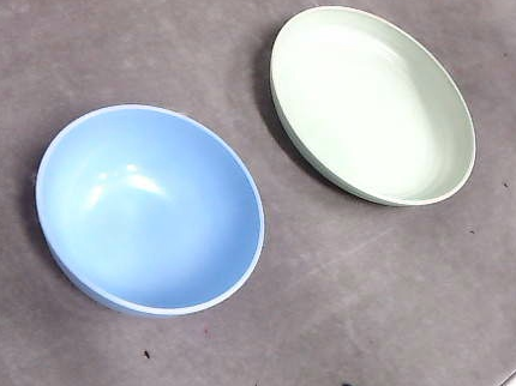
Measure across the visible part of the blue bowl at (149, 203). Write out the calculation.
Actual size ~ 13.6 cm
Opposite edges: (37, 210), (262, 210)
Size in pixels = 262 - 37 = 225 px
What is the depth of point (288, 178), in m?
0.433
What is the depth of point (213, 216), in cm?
36.3
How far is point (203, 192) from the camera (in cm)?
36.7
